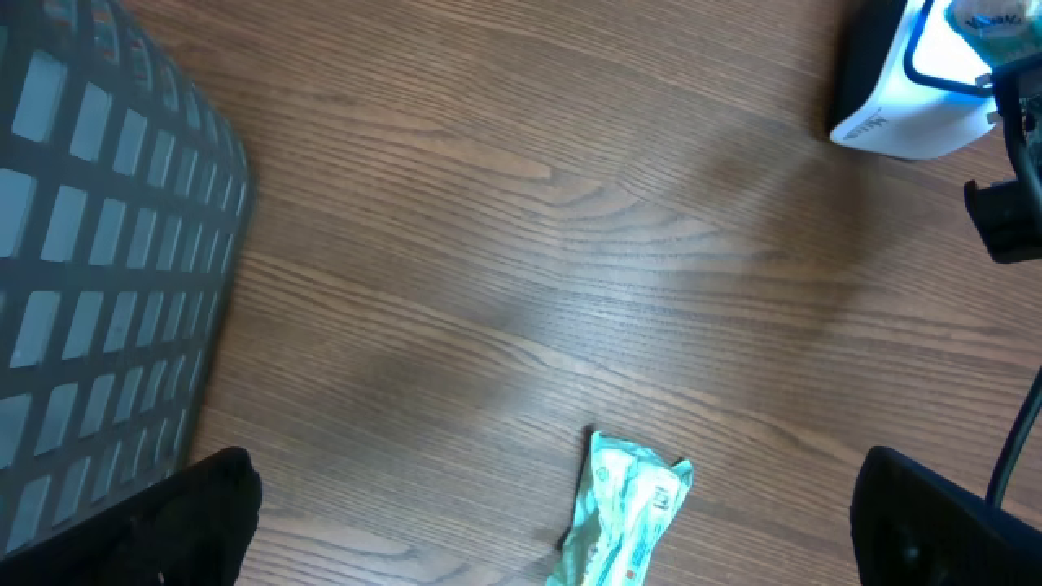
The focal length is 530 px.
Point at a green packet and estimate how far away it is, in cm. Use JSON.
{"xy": [635, 489], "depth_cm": 35.1}
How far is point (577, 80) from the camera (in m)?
0.38
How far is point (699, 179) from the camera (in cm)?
38.7
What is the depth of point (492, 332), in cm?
37.4
